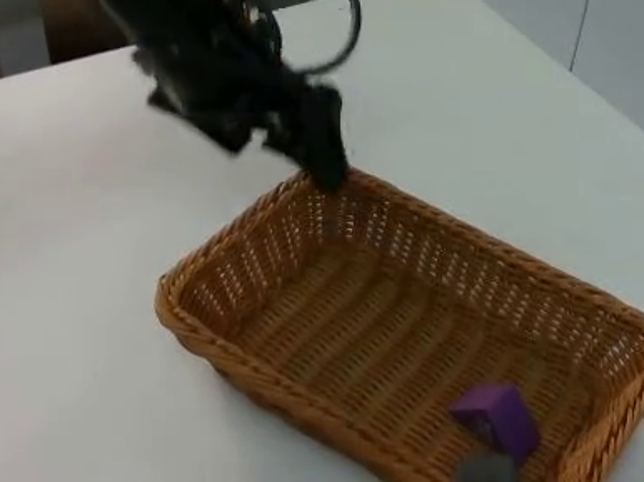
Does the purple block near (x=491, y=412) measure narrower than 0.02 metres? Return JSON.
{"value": false}
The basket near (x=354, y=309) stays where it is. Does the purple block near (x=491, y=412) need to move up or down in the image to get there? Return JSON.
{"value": "up"}
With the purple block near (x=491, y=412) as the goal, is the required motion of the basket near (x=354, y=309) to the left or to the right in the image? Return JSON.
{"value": "right"}
